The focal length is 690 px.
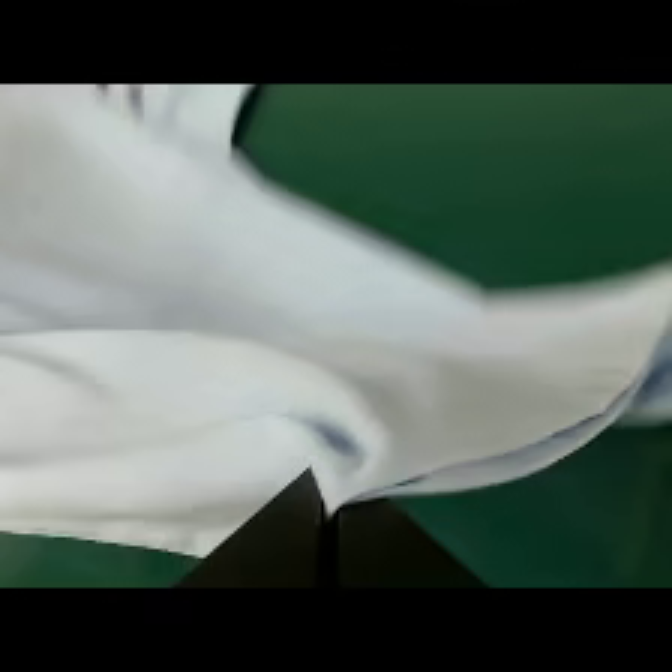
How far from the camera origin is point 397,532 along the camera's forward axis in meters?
0.13

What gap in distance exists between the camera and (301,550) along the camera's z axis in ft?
0.39

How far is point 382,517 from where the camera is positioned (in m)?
0.13
